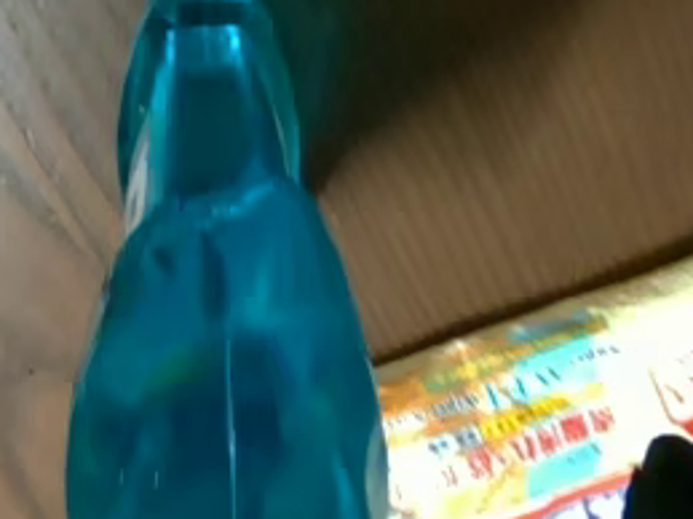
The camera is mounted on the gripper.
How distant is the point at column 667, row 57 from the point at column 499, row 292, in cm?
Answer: 7.9
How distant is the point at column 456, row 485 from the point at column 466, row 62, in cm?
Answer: 11.5
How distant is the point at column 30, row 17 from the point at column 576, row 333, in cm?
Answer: 16.5
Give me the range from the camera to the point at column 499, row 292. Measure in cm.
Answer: 25.7
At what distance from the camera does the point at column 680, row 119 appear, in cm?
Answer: 23.5
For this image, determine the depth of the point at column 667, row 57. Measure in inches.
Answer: 8.8
